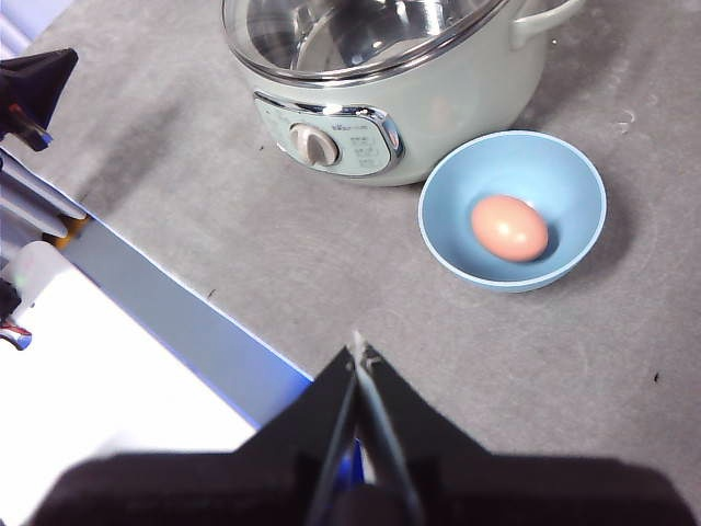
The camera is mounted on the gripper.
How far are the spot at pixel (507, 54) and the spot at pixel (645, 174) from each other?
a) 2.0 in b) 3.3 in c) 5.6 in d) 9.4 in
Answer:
c)
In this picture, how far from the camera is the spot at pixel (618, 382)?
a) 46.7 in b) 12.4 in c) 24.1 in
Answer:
b)
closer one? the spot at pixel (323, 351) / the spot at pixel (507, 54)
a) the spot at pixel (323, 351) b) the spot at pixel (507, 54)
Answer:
b)
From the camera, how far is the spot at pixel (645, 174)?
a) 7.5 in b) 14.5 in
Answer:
b)
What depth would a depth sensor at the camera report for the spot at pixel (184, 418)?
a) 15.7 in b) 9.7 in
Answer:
a)
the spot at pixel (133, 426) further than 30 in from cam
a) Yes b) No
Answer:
b)
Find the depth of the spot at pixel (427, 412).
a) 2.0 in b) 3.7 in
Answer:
b)
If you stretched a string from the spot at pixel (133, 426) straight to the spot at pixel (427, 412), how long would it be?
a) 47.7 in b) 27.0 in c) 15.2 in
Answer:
c)
